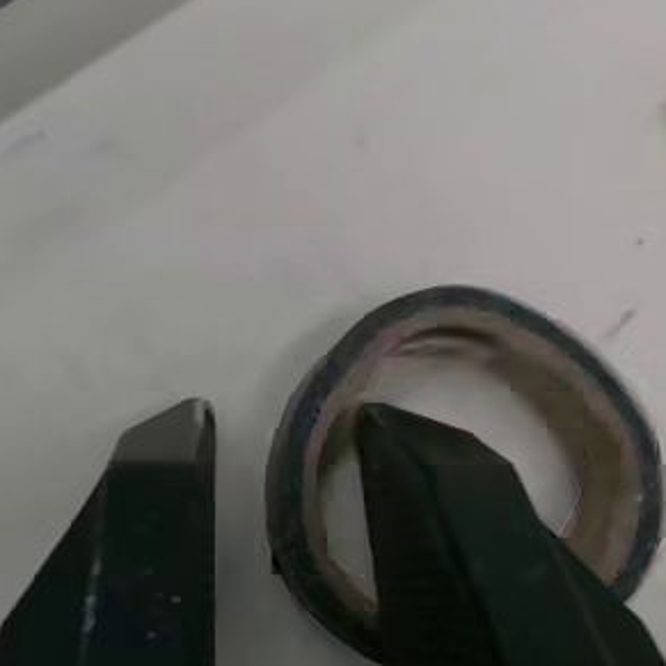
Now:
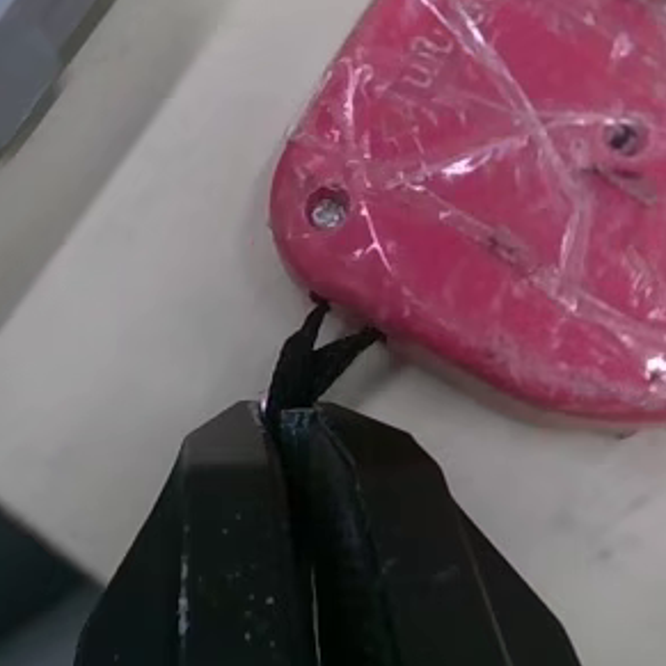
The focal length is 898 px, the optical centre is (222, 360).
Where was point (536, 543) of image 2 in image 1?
out of view
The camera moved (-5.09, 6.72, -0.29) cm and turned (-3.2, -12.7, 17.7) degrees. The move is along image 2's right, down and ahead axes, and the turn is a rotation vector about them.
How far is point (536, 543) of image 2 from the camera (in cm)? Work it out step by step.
Match in image 1: out of view, so can't triangulate
Depth ≈ 10.0 cm
